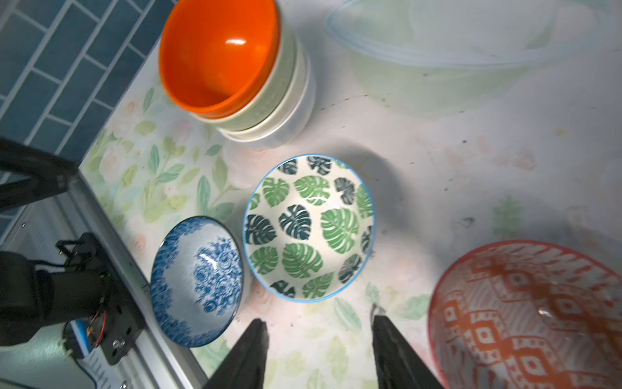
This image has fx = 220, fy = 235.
Q: Planning a pinch grasp: is the green-leaf print bowl at (x=308, y=229) narrower than the 200 mm finger gap? Yes or no?
A: yes
Q: How far into the scene is the orange-red geometric bowl at (x=531, y=316), counting from the camera? Roughly is fine. Tell me briefly.
A: 167 mm from the camera.
Q: i need the depth for the green-leaf print bowl at (x=308, y=229)
Roughly is fine. Answer in a sentence.
A: It's about 237 mm away.
